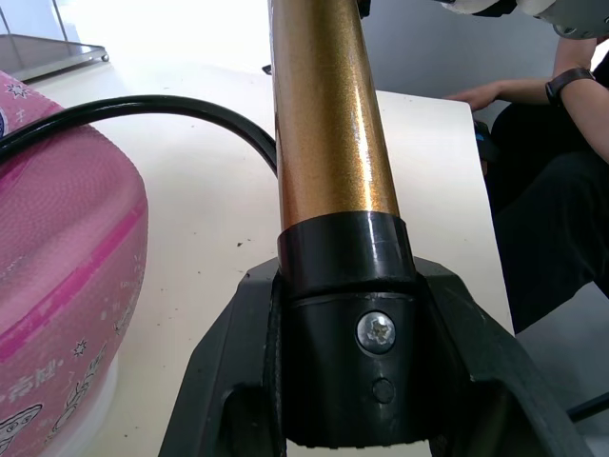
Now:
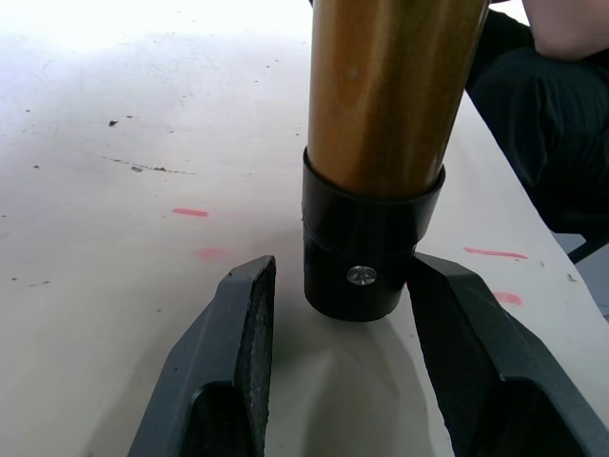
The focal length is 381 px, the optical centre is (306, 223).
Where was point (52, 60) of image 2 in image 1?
[209, 208]
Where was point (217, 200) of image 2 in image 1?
hidden
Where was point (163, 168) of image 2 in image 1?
hidden
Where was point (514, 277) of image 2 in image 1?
hidden
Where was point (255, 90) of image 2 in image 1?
hidden
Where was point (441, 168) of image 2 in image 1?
on the gripper
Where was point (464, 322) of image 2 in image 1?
on the gripper
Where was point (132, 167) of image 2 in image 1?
hidden
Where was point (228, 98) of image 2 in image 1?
hidden
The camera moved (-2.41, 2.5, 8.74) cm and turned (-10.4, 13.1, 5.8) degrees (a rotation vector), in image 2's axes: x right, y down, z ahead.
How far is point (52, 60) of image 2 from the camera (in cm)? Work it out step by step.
In image 1: (209, 208)
Lens distortion: small
With the camera's turn undone = (209, 208) rotated by (10.4, -13.1, -5.8) degrees = (100, 148)
Shift in y = 148 - 60 = 88 px
Pixels from centre = 148 - 223 = -75 px
Depth = (focal length · move down - pixels from centre · move ahead) / shift = (381 · 2.5 - (-75) · 8.74) / 88 = (952.5 - (-655.5)) / 88 = 1608 / 88 = 18.3 cm
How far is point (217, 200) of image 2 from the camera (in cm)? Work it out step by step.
In image 1: hidden, so can't triangulate
Depth by eye ≈ 13.0 cm
